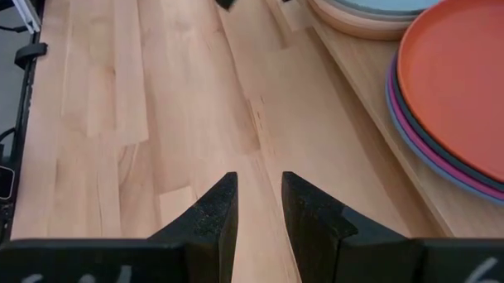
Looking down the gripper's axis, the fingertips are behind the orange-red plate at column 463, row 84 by 5.4 in.
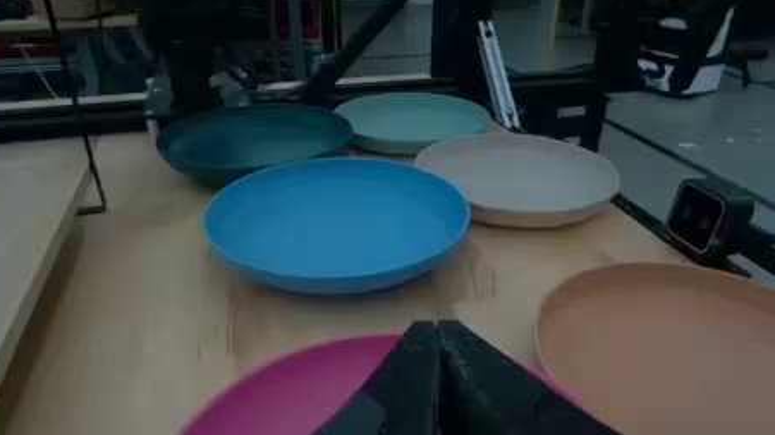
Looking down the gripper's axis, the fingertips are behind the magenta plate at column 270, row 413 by 5.1 in.
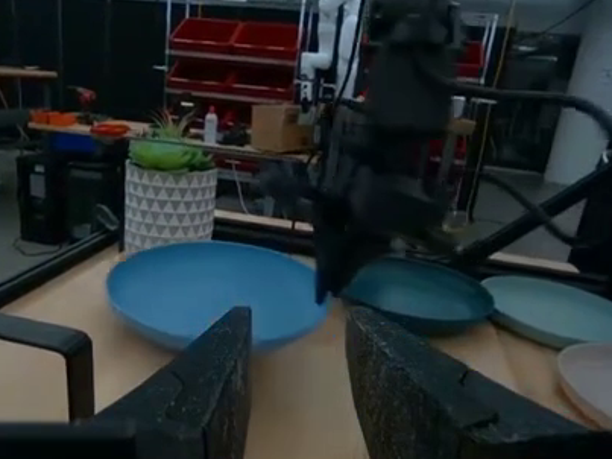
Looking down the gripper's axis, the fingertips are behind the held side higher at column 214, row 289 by 14.3 in.
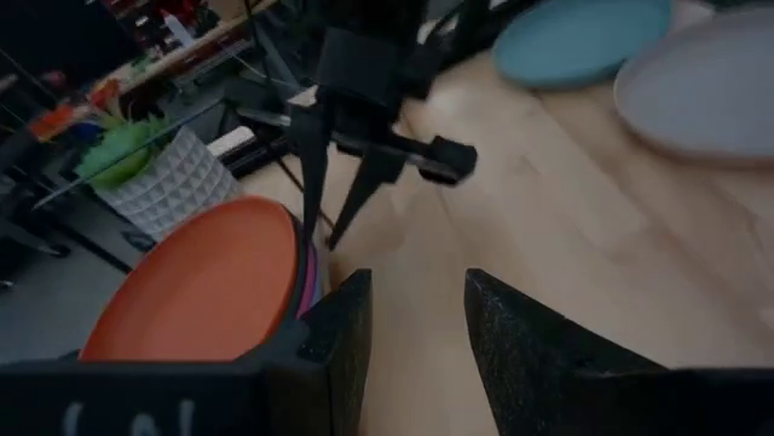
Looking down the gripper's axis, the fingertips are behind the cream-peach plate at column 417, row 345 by 5.9 in.
